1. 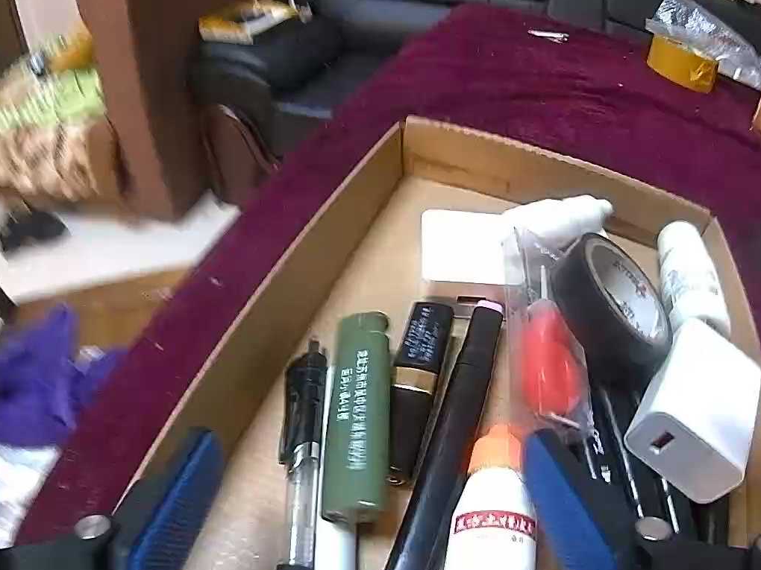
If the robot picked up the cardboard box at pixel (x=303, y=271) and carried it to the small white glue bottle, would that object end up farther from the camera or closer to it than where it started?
closer
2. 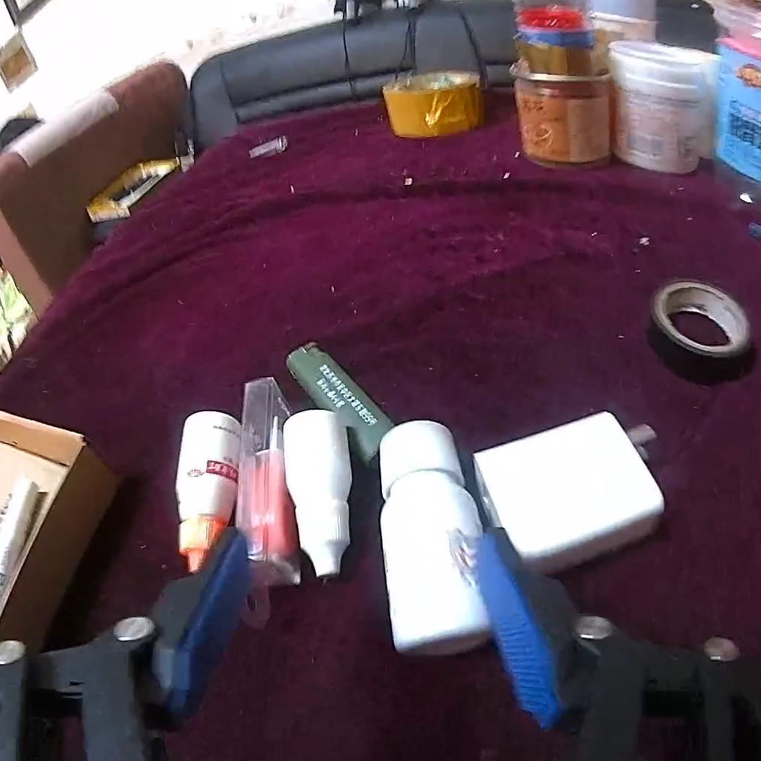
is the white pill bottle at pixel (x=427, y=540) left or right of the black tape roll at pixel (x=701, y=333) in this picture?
left
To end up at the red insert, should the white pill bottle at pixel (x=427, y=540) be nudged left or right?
left
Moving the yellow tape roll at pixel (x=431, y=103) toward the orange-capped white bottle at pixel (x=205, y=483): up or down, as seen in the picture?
down
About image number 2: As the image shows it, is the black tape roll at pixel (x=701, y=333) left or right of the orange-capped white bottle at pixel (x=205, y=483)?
right
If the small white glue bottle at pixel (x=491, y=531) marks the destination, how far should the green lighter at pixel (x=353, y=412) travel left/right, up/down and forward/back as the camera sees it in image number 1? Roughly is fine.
right by 39 mm, down by 29 mm, back by 32 mm
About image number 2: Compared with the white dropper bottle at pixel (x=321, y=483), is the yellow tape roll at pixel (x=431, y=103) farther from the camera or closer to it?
farther
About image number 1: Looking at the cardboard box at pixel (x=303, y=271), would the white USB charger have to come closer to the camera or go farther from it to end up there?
farther
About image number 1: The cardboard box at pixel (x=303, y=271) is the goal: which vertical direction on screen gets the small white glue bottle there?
up
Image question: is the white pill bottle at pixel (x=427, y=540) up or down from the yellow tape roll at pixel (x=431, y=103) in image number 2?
down
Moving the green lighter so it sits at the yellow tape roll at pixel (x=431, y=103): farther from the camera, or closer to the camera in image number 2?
farther
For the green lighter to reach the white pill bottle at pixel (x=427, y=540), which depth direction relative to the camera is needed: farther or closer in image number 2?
closer
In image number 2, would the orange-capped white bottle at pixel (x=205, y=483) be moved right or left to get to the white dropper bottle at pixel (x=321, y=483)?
right
